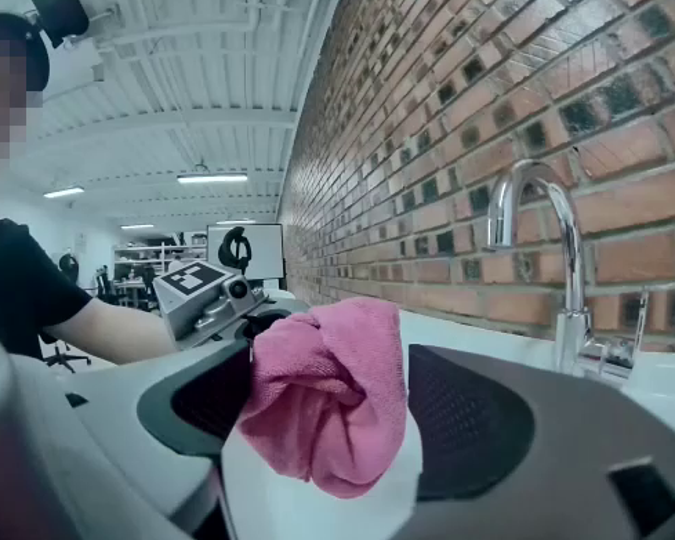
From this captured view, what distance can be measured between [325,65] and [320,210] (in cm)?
94.3

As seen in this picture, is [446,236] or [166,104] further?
[166,104]

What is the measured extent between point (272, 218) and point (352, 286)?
4143 millimetres

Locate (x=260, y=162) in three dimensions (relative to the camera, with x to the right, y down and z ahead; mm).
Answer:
(-1334, -1833, 3147)

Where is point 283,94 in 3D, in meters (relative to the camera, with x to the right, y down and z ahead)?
(-0.580, -1.889, 1.751)

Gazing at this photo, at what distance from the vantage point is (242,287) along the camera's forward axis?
0.652 ft

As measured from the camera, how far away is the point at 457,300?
396 millimetres

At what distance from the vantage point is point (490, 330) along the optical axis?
12.72 inches

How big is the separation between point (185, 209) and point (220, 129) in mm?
2120

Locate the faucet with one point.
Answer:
(572, 260)

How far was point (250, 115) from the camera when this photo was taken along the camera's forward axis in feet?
6.191

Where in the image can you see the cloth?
[327,402]

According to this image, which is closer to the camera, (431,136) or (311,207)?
(431,136)

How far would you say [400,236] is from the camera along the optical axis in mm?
553

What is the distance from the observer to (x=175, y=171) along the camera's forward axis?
2.753m

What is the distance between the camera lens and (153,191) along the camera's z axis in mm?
2969

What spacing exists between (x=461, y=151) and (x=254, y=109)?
8.358ft

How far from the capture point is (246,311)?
7.60 inches

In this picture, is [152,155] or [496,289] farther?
[152,155]
